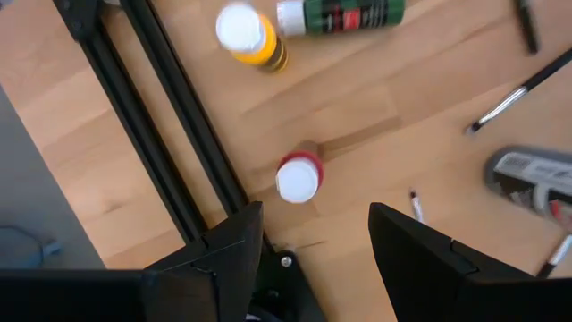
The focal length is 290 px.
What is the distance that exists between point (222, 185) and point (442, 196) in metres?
0.209

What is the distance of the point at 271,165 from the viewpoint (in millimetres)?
285

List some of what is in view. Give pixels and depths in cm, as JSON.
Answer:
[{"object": "red paint bottle", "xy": [299, 177], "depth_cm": 18.2}]

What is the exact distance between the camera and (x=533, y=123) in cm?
24.8

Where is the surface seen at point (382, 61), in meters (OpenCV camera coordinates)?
(0.083, -0.091, 0.255)

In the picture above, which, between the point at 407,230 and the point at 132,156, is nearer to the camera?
the point at 407,230

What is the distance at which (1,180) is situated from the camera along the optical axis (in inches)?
49.13

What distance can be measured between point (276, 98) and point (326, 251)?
0.523 ft

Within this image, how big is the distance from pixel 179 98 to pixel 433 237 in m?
0.253

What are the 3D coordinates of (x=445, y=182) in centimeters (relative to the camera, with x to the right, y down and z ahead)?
(14.5, 1.7, 26.7)

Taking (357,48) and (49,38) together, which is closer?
(357,48)

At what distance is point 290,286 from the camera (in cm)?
28.9

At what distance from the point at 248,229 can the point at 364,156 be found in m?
0.209

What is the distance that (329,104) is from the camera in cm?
26.7

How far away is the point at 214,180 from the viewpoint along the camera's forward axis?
0.903 feet

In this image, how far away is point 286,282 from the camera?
288 mm

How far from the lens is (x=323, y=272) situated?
0.974ft

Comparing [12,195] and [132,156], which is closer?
[132,156]
